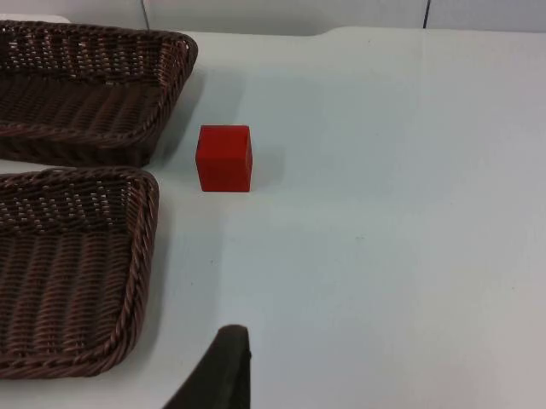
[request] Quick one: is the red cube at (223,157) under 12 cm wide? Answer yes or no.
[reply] yes
